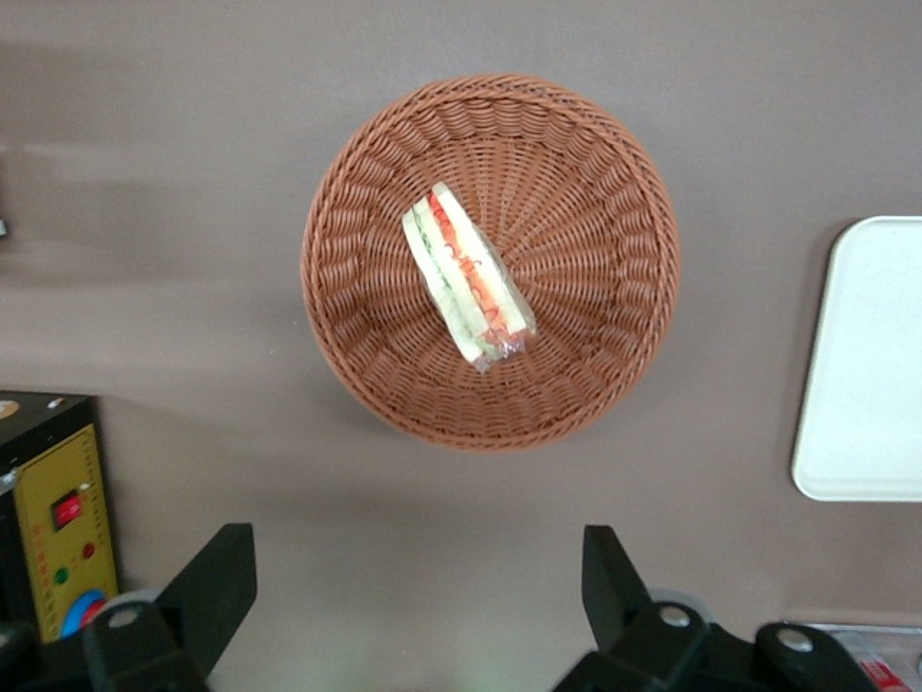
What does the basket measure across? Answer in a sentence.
The true width of the basket is 28.7 cm.
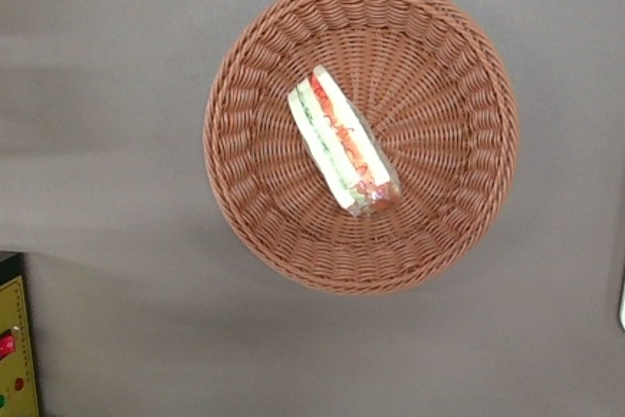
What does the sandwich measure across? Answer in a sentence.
The true width of the sandwich is 5.3 cm.
